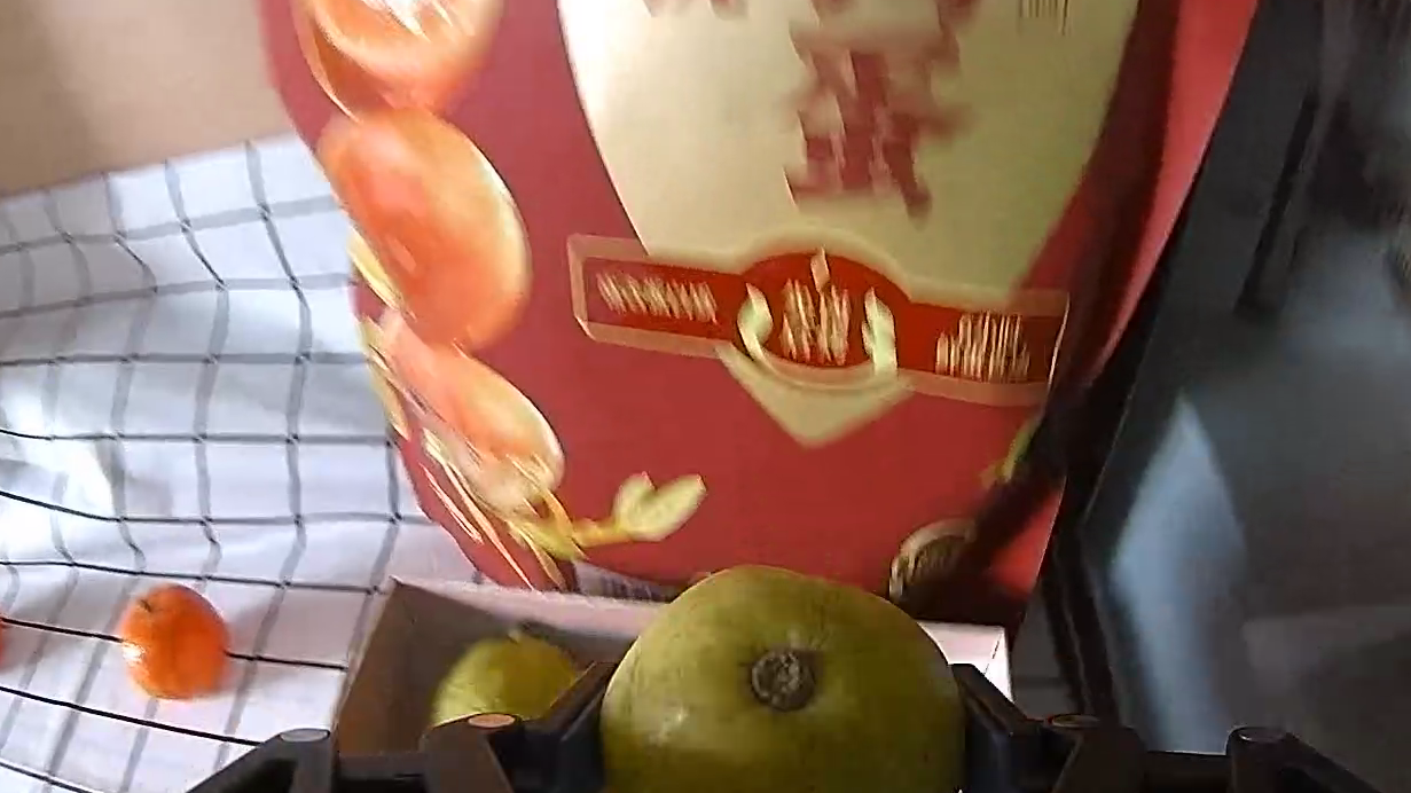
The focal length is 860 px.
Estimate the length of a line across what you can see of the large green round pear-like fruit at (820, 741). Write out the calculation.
Real size ≈ 4.7 cm
Opposite edges: (603, 741), (963, 741)
Size in pixels = 963 - 603 = 360 px
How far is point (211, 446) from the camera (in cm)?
32.7
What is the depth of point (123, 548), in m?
0.325
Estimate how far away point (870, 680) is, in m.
0.104
